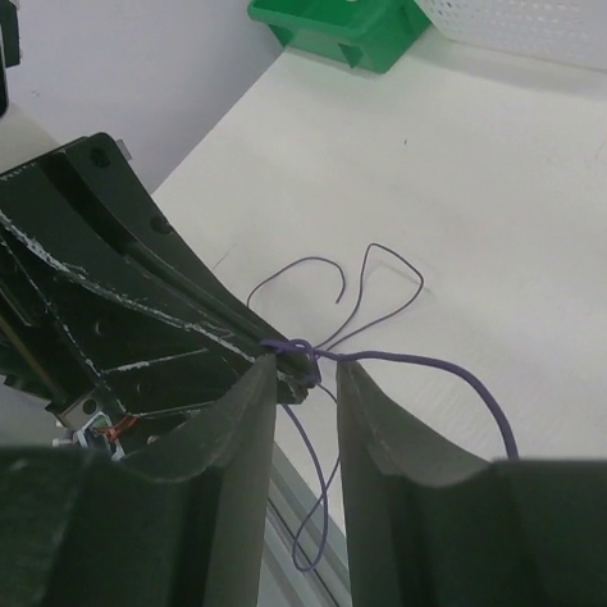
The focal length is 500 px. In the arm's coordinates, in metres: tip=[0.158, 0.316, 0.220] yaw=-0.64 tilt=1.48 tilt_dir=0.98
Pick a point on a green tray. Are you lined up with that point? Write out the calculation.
Green tray: pixel (364, 32)
Where the gripper would land if lowered vertically: (479, 506)
Error right in the picture ≈ -0.011 m
Error up in the picture ≈ 0.422 m
Picture right, in the arm's axes = (cos(yaw), sin(yaw)) = (cos(-0.64), sin(-0.64)) = (0.802, -0.597)
Picture up, in the arm's axes = (-sin(yaw), cos(yaw)) = (0.597, 0.802)
Move = error right × picture right + error up × picture up = -0.011 × (0.802, -0.597) + 0.422 × (0.597, 0.802) = (0.243, 0.345) m
New position = tip + move = (0.158, 0.316) + (0.243, 0.345) = (0.401, 0.661) m
Length of the move = √(0.243² + 0.345²) = 0.422 m
Lined up (within 0.02 m)? 0.422 ≥ 0.02, so no
